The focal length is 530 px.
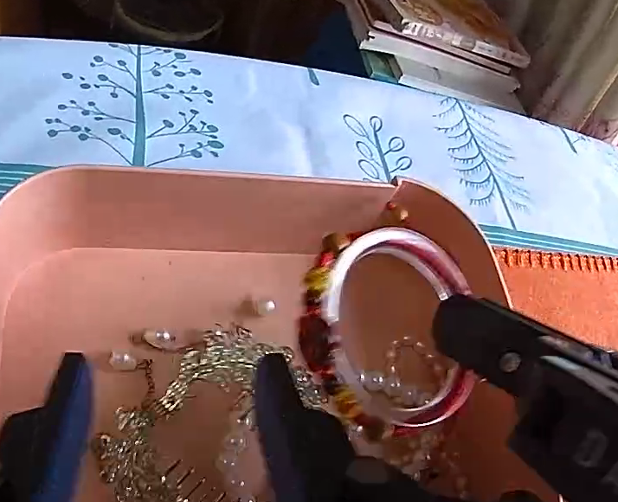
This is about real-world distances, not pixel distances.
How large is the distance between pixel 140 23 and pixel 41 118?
0.878m

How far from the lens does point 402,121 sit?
0.312 meters

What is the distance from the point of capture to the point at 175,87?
263mm

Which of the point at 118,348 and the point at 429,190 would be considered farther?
the point at 429,190

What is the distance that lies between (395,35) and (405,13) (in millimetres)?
37

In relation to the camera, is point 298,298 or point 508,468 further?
point 298,298

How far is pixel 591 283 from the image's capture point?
294 millimetres

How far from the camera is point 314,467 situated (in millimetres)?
82

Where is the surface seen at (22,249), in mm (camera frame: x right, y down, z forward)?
(-96, 0, 161)

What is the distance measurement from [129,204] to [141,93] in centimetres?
10.5

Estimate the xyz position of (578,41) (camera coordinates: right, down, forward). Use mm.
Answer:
(392, -274, 631)

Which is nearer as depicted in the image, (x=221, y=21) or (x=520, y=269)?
(x=520, y=269)

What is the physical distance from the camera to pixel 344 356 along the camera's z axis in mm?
134

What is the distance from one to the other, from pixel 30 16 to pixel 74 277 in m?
1.091

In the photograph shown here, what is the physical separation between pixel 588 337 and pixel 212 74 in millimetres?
255

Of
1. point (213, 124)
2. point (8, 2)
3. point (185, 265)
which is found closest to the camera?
point (185, 265)

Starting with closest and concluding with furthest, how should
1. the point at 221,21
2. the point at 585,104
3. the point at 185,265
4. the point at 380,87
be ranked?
the point at 185,265, the point at 380,87, the point at 585,104, the point at 221,21

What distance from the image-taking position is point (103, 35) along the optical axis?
99.5 cm

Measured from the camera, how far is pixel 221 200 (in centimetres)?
18.2

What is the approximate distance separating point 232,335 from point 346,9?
679 millimetres

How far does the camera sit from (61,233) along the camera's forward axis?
17.3 centimetres

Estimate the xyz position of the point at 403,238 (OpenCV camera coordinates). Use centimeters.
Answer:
(2.9, -0.4, 16.3)

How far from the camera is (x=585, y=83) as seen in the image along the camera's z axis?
2.060ft
